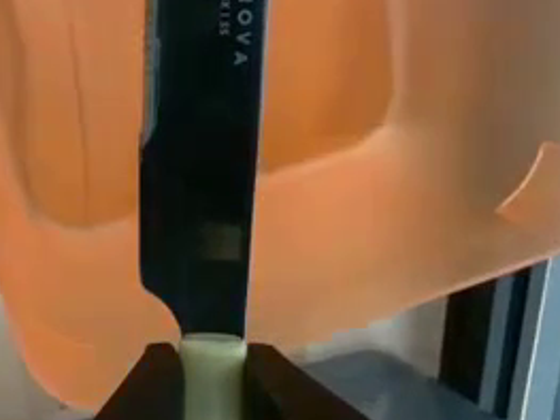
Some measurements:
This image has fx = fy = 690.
Q1. From the camera, how far is the spot at pixel (147,359)? (in mm)
A1. 97

Q2. How distant is the spot at pixel (147,359) from the spot at pixel (73,284)? (in mm)
A2. 86

Q3. Measure the spot at pixel (158,178) to the spot at pixel (516,248), straight line. (in mm)
A3. 88

Q4. Which one is farther, camera-wise: the spot at pixel (158,178) or the spot at pixel (71,188)?
A4. spot at pixel (71,188)

Q5. between the spot at pixel (516,248) and the spot at pixel (7,397) which is further from camera
A5. spot at pixel (7,397)

Q6. Which has more distance from the camera: the spot at pixel (73,284) or the spot at pixel (435,310)?
A6. spot at pixel (435,310)

Q7. Work out how far the spot at pixel (435,310) is from the spot at pixel (7,397). (in mm)
A7. 141

